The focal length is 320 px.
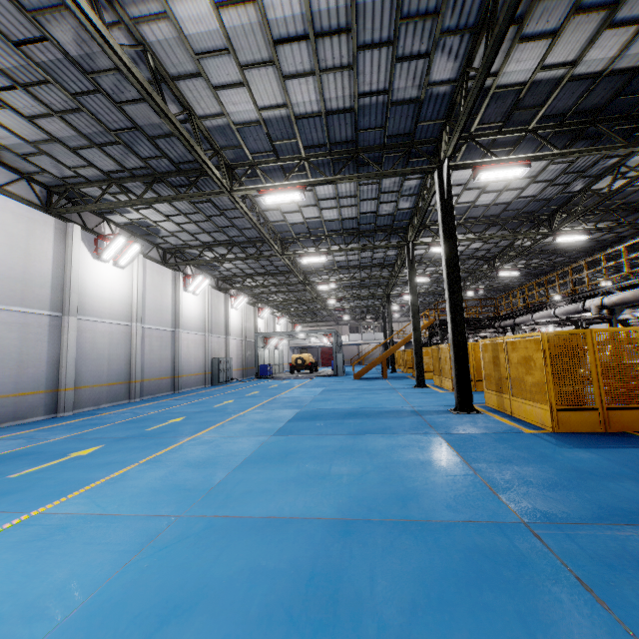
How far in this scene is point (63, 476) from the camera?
561cm

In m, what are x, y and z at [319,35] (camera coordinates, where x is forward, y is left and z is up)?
(7.23, 0.01, 6.43)

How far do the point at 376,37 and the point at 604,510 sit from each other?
970 cm

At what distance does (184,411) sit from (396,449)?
9234mm

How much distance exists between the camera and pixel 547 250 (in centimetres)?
2408

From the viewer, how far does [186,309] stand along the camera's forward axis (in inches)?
886

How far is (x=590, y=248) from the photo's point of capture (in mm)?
24125

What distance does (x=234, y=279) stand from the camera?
2870 cm

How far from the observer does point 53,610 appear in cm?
252

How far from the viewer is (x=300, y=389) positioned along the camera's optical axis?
1908 centimetres

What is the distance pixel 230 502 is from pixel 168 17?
368 inches

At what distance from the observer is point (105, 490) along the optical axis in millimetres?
4895

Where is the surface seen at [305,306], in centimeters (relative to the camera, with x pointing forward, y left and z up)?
(4538, 206, 191)

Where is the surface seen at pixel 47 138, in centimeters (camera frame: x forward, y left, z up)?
(1018, 867, 577)

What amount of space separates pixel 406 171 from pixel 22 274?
14.3 metres

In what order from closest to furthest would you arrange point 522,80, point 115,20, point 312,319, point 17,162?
point 115,20 < point 522,80 < point 17,162 < point 312,319

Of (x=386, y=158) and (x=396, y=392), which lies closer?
(x=386, y=158)

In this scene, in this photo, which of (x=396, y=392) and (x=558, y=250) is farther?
(x=558, y=250)

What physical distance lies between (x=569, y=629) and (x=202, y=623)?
2.54 metres

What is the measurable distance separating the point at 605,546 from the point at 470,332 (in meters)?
26.3

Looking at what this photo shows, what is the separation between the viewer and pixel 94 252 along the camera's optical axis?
14875mm

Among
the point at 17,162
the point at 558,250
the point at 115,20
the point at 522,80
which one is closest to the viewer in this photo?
the point at 115,20

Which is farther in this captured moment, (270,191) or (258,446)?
(270,191)
